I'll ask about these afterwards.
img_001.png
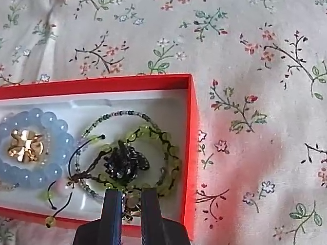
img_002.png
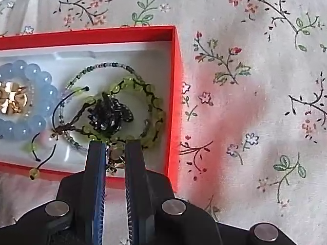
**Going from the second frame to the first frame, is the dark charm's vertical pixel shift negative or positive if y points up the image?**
negative

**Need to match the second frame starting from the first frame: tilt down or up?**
down

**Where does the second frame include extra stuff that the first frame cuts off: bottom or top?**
bottom

